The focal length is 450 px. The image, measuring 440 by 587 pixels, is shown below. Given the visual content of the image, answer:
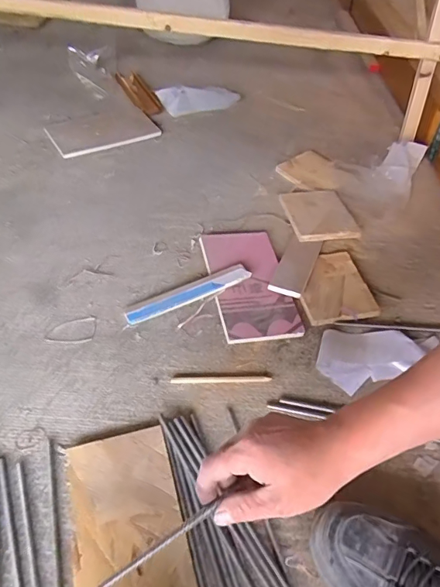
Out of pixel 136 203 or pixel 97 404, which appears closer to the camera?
pixel 97 404

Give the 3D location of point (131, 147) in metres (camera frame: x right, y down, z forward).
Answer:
(-0.190, -0.313, 0.970)

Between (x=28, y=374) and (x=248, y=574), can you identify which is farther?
(x=28, y=374)

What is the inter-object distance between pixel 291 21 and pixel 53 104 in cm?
117.6

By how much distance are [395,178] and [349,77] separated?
0.58 meters

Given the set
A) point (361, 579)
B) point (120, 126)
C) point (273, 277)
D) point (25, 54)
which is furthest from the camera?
point (25, 54)

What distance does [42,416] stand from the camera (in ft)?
1.79

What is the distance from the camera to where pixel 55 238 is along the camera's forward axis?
764 millimetres

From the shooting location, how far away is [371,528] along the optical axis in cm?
44.7

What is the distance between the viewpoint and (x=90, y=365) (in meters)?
0.60

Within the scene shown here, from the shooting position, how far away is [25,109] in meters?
1.06

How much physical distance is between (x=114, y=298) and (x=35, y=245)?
0.596 feet

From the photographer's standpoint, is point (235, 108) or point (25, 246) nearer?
point (25, 246)

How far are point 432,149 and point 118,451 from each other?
917mm

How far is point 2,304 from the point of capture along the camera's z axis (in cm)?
66.1

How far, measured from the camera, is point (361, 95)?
1.27m

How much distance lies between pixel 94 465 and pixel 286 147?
83.4 centimetres

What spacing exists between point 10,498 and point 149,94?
95.8 centimetres

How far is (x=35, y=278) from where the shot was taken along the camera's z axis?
69.8 centimetres

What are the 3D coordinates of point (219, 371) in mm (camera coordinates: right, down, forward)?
(-1, 105, 610)

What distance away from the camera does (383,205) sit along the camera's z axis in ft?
2.94

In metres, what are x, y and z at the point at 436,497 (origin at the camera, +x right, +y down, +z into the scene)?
(0.250, 0.236, 0.521)

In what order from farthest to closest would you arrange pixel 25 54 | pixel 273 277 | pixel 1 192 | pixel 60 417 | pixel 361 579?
pixel 25 54 → pixel 1 192 → pixel 273 277 → pixel 60 417 → pixel 361 579
